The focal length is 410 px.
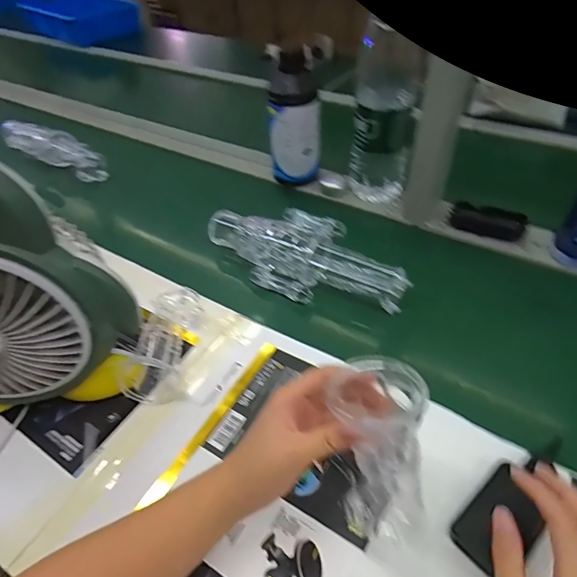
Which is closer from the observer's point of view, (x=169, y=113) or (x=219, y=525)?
(x=219, y=525)

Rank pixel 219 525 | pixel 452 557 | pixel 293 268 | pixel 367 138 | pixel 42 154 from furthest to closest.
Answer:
1. pixel 42 154
2. pixel 367 138
3. pixel 293 268
4. pixel 452 557
5. pixel 219 525

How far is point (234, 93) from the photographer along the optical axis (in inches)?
80.97

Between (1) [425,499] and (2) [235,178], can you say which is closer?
(1) [425,499]

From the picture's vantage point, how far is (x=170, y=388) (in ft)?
1.506

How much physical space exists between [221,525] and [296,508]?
9.4 cm

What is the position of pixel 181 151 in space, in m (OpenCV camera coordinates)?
(-0.324, -0.414, 1.253)

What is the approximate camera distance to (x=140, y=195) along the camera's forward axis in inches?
51.73

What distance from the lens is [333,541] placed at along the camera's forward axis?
1.183ft

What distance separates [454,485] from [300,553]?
0.150m

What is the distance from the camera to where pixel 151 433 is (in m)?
0.441

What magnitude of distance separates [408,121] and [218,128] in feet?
5.676

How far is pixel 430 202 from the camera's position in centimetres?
64.8

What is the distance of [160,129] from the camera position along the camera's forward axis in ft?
3.952

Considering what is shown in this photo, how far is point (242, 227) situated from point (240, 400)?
253mm

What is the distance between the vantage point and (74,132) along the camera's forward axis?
47.14 inches

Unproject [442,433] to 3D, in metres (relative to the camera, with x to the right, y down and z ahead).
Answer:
(0.155, 0.146, 0.416)

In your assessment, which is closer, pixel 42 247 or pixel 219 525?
pixel 219 525

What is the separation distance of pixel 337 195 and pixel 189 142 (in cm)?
68.1

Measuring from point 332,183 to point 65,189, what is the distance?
0.614 metres

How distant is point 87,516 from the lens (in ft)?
1.285

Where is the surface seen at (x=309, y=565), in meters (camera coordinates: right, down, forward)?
(0.017, 0.235, 0.350)

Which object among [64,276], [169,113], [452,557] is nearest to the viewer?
[452,557]
